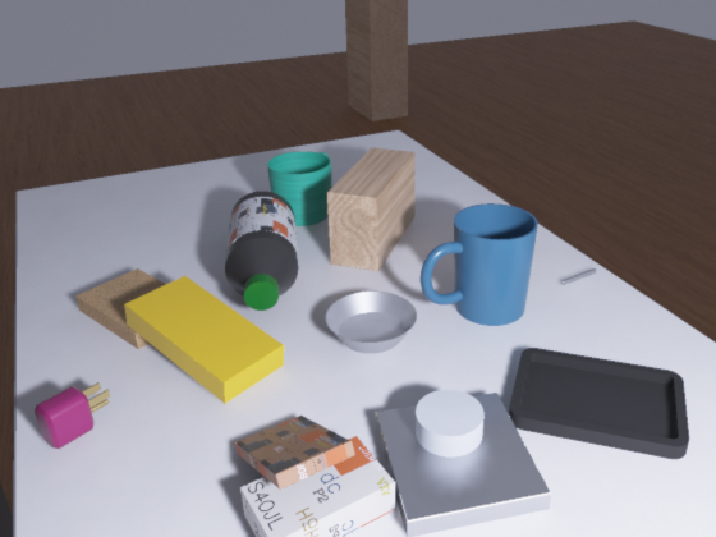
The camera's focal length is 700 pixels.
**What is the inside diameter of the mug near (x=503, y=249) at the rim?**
About 7.0 centimeters.

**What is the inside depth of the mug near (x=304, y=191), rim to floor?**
About 6.5 centimeters.

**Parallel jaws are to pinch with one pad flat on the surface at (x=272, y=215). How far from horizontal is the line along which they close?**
About 67 degrees.

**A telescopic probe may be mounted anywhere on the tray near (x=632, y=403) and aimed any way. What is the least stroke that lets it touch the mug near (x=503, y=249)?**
About 5.1 centimeters.

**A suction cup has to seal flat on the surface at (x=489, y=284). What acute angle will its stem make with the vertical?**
About 87 degrees.

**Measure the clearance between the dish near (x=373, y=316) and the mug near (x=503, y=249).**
About 1.4 centimeters.

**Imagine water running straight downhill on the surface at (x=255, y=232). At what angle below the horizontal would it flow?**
About 6 degrees.

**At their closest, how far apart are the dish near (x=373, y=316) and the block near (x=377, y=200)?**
About 7.0 centimeters.

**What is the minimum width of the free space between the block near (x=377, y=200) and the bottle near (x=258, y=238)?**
About 3.4 centimeters.

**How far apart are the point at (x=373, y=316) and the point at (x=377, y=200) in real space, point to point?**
About 11.7 centimeters.

